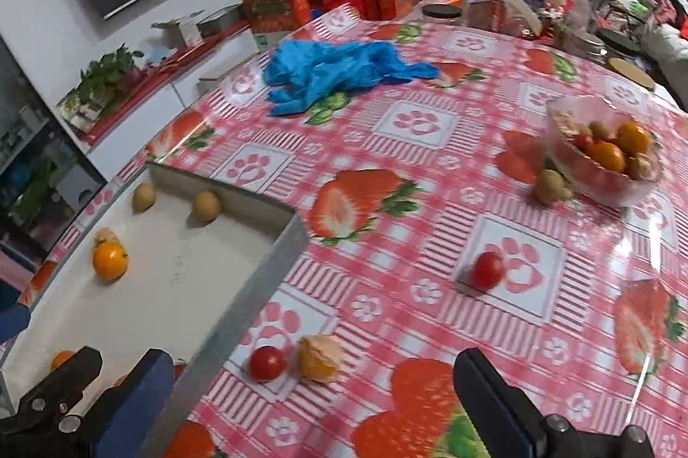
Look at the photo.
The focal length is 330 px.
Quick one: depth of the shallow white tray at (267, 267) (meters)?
0.214m
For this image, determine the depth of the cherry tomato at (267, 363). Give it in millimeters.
189mm
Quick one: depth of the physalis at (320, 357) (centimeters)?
17.7cm
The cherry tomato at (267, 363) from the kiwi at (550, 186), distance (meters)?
0.239m
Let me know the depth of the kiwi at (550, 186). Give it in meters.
0.203m
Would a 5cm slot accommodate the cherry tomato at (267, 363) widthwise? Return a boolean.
true
